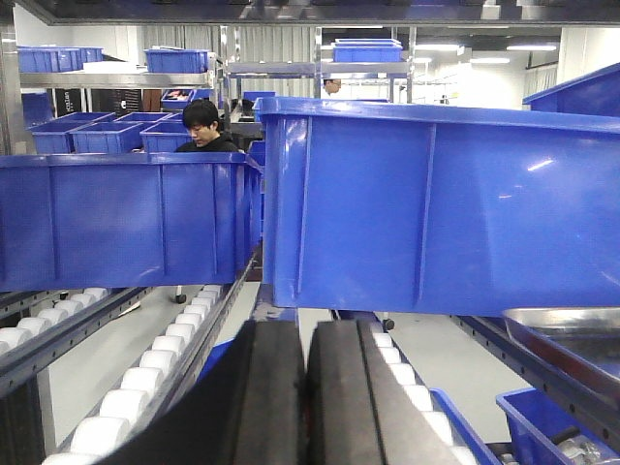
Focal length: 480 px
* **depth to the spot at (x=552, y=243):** 42.1 centimetres
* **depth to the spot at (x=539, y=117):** 39.4 centimetres
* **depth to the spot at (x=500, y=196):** 40.9 centimetres
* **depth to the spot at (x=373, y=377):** 8.5 centimetres
